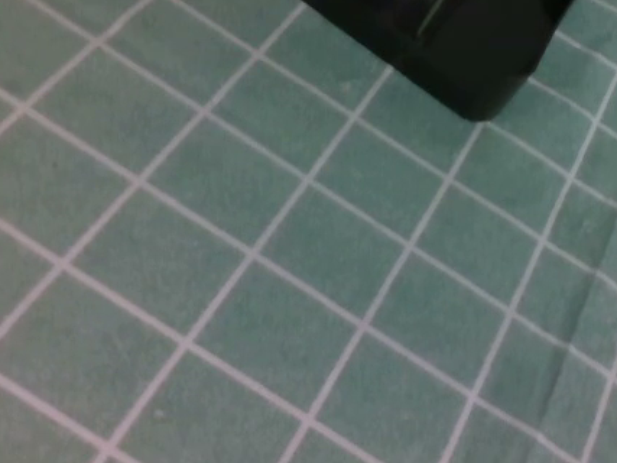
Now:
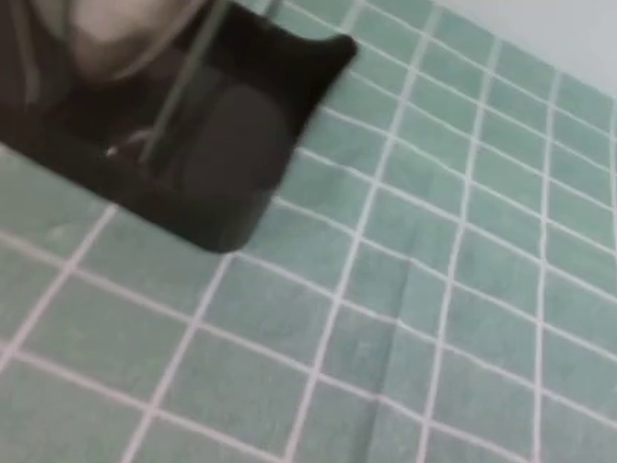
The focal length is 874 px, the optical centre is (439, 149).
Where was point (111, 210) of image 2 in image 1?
[388, 71]
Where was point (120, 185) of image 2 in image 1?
[396, 50]
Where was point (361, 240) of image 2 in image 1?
[599, 126]
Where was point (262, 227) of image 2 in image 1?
[512, 103]
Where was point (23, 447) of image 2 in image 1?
[312, 260]
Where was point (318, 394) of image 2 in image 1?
[543, 258]
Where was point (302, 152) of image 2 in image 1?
[556, 35]
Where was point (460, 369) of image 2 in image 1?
out of view
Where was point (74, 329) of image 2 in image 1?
[354, 170]
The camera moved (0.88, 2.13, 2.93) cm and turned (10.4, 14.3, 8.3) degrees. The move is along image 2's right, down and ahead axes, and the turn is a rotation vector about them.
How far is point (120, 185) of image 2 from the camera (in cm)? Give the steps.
Same point in image 1: (396, 50)
Lens distortion: small
Without the rotation = (396, 50) rotated by (-10.4, -14.3, -8.3) degrees = (168, 233)
Shift in x = 168 - 120 = 48 px
Pixels from centre = 168 - 439 = -271 px
Depth = (focal length × move right - pixels from centre × move ahead) / shift = (874 × 0.88 - (-271) × 2.93) / 48 = (769.12 - (-794.03)) / 48 = 1563.15 / 48 = 32.6 cm
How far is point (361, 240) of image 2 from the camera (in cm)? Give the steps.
Same point in image 1: (599, 126)
Lens distortion: small
Without the rotation = (599, 126) rotated by (-10.4, -14.3, -8.3) degrees = (386, 278)
Shift in y = 278 - 240 = 38 px
Pixels from centre = 278 - 149 = 129 px
Depth = (focal length × move down - pixels from centre × move ahead) / shift = (874 × 2.13 - 129 × 2.93) / 38 = (1861.62 - 377.97) / 38 = 1483.65 / 38 = 39.0 cm
